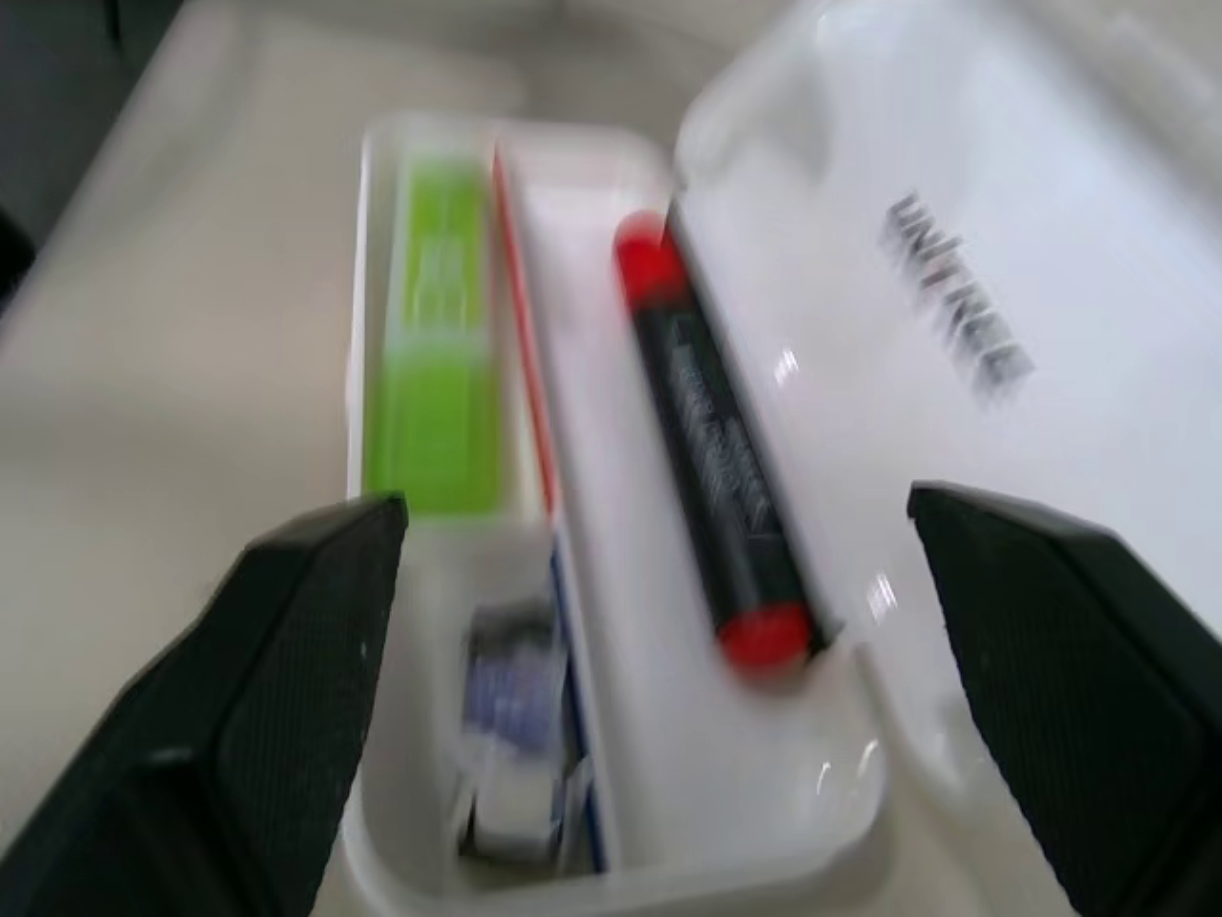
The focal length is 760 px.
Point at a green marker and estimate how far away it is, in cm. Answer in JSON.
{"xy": [434, 430], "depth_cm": 15.9}
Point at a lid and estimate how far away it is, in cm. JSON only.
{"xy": [961, 268], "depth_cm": 15.2}
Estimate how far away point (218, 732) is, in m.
0.055
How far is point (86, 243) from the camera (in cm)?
20.8
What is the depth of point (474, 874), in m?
0.129
